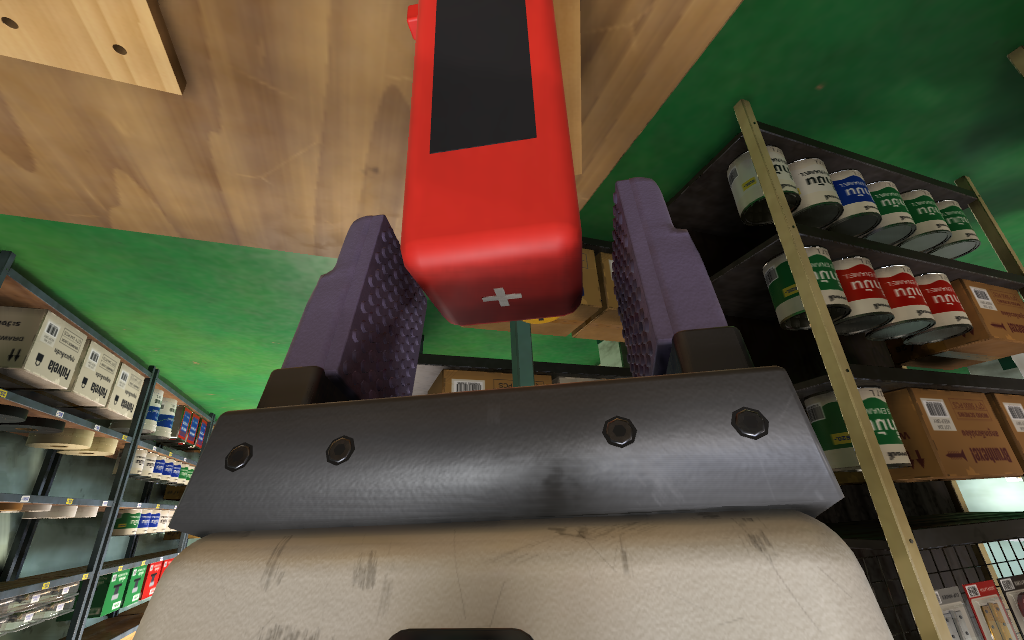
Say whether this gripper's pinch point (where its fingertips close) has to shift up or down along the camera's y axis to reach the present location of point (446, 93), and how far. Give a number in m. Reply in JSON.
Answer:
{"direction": "up", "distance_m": 0.037}

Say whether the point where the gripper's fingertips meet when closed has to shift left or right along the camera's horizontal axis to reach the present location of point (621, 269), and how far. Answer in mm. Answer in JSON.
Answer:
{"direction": "right", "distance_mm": 30}

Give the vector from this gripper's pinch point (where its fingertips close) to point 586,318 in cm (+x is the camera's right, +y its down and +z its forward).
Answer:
(32.4, 1.5, 172.7)

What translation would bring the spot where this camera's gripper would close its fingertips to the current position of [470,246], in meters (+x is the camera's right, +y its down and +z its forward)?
(-0.008, 0.006, -0.037)

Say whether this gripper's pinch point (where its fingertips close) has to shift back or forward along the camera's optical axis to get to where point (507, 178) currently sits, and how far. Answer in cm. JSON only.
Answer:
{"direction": "back", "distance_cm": 3.2}

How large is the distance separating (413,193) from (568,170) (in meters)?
0.04

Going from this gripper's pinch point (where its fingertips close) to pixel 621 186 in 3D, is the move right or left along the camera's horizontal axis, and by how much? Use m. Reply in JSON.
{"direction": "right", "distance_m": 0.029}

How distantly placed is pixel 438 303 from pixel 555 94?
6.0 centimetres

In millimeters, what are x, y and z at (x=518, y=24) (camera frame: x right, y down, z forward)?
(2, -81, 117)

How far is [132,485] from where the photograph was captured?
162.85 inches

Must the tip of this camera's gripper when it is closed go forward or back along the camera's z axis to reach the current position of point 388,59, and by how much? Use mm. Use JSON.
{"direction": "forward", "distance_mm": 154}

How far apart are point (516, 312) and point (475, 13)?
0.09 m

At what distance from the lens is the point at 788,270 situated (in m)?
1.21

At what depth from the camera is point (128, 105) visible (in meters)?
0.31

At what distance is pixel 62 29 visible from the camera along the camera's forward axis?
0.808 feet

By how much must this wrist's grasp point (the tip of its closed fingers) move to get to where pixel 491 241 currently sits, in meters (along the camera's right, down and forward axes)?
(-0.003, 0.005, -0.037)

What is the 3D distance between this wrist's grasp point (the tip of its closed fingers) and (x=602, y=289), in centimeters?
174.8

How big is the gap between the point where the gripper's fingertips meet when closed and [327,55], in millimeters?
244

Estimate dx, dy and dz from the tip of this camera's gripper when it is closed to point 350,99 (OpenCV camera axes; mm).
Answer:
(-115, -138, 180)

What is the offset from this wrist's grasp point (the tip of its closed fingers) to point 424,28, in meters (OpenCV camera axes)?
(-0.024, -0.063, -0.006)
